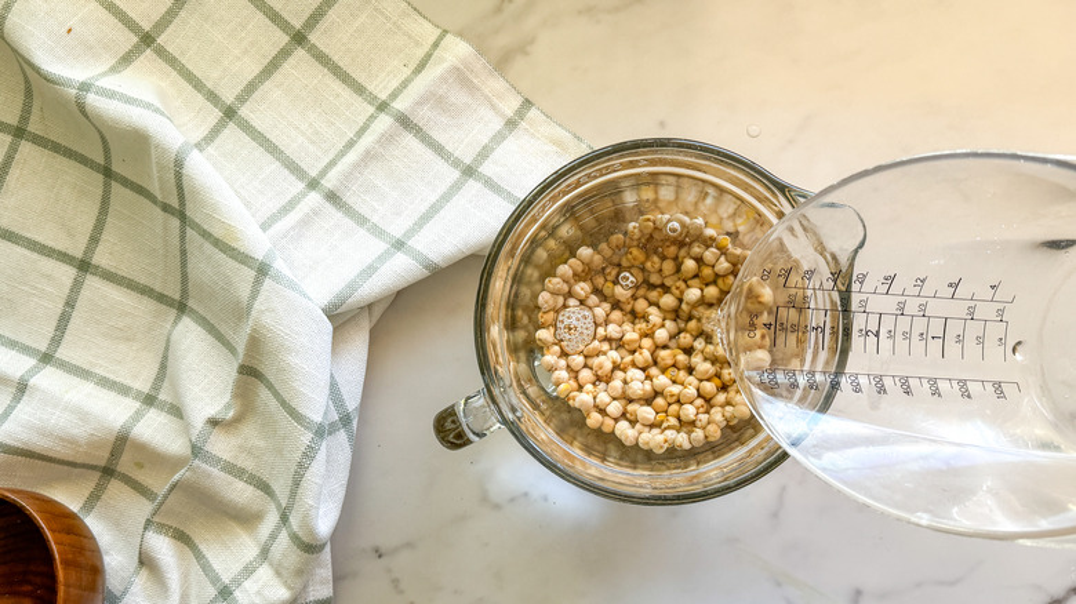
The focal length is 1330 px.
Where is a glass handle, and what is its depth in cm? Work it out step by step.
Location: (465, 421)
Edge pixels: (437, 437), (491, 407)
Size in pixels = sqrt((491 - 437)^2 + (437 - 407)^2) = 62 px
Real size: about 2.6 cm
Distance from the camera = focal length * real size / size in pixels = 1330 * 2.6 / 62 = 55.8 cm
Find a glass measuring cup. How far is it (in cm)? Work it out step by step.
Location: (517, 313)
Edge pixels: (570, 481), (647, 139)
Size in pixels = sqrt((647 - 570)^2 + (481 - 139)^2) = 351 px
Real size: about 15.1 cm
Distance from the camera = focal length * real size / size in pixels = 1330 * 15.1 / 351 = 57.2 cm
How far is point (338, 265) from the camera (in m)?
0.595
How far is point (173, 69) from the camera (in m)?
0.602
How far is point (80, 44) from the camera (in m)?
0.592
